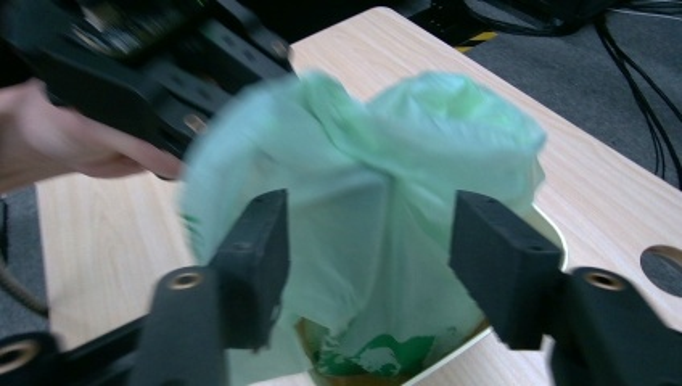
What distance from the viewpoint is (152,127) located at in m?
0.124

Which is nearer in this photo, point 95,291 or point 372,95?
point 95,291

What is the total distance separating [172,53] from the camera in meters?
0.140

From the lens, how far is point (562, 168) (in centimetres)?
38.5

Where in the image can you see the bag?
[378,161]

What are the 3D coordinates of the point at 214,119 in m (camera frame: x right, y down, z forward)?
(-0.046, -0.026, 0.127)

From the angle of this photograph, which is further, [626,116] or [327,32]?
[626,116]

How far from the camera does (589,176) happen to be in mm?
375

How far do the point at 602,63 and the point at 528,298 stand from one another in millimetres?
1735

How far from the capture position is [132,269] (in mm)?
373

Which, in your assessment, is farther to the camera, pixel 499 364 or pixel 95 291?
pixel 95 291

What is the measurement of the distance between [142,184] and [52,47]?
36.7cm

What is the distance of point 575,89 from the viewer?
132.3 cm

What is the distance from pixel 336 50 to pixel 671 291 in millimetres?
498

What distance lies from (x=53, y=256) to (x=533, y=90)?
4.931 ft

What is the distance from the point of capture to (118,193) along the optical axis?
0.436 meters

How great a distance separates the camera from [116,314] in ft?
1.135

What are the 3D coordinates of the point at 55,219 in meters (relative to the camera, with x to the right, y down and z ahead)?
(-0.348, 0.033, 0.424)
